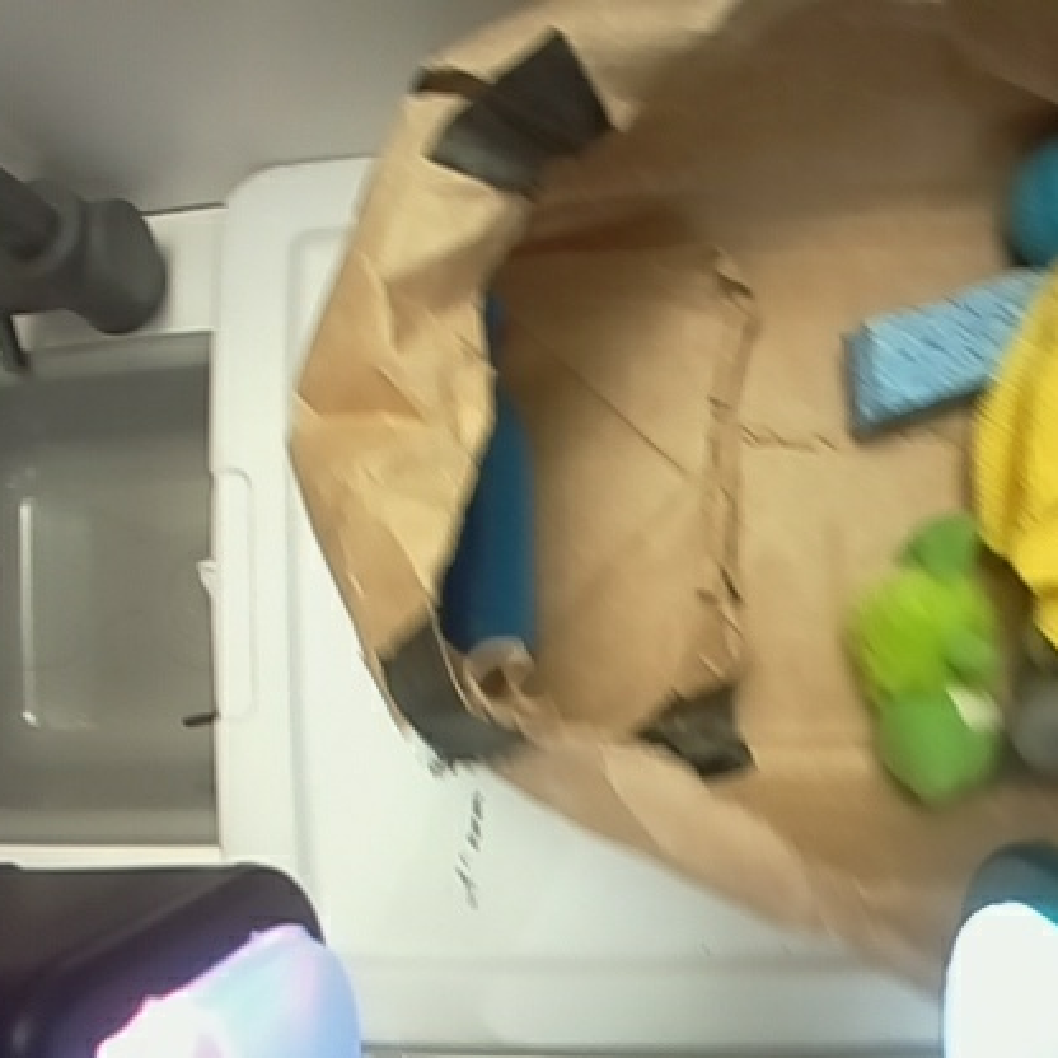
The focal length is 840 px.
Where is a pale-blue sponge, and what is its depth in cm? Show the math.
Position in the image: (924, 357)
Opposite edges: (930, 305), (964, 398)
Size in the image = √((964 − 930)² + (398 − 305)²) = 99 px
Real size ≈ 2.8 cm
Distance = focal length × real size ÷ size in the image = 840 × 2.8 ÷ 99 = 23.8 cm
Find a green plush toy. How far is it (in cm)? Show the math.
Position in the image: (924, 649)
Opposite edges: (860, 676), (997, 646)
Size in the image = √((997 − 860)² + (676 − 646)²) = 140 px
Real size ≈ 3.6 cm
Distance = focal length × real size ÷ size in the image = 840 × 3.6 ÷ 140 = 21.6 cm
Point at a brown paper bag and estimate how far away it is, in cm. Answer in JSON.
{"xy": [693, 189], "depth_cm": 25.9}
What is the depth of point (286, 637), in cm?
27.5
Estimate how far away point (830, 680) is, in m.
0.255
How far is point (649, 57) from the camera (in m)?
0.172
